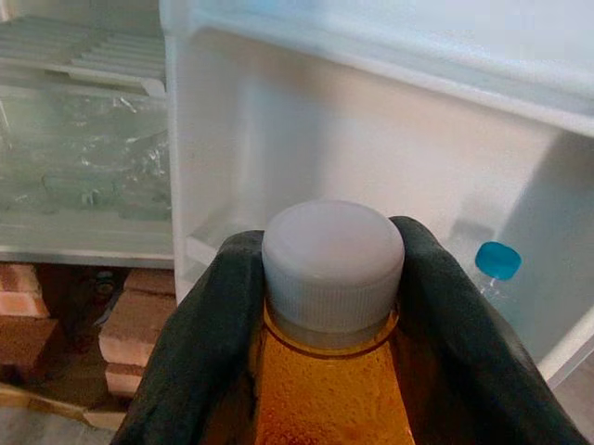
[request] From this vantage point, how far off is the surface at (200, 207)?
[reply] Roughly 0.374 m
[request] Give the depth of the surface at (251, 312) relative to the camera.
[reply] Roughly 0.063 m
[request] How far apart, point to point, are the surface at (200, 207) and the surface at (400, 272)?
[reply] Roughly 0.324 m
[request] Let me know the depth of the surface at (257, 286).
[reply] Roughly 0.068 m
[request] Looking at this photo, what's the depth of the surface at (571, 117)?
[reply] Roughly 0.190 m
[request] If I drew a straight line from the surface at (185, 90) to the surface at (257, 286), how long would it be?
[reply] Roughly 0.262 m
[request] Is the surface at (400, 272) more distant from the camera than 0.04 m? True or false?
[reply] True
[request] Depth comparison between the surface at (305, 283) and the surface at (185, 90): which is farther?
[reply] The surface at (185, 90)
